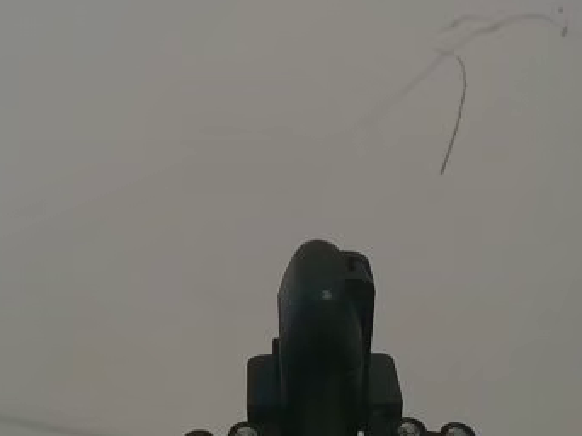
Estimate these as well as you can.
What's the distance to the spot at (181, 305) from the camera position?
64.6 cm
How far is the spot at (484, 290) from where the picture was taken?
61.9 cm
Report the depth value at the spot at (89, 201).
62.8 cm
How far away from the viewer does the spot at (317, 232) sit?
61.8 cm
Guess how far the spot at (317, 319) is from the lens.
14.6 cm
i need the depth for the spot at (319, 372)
14.8 cm
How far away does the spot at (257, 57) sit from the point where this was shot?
58.3 cm
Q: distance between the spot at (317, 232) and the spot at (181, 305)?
15.1 cm
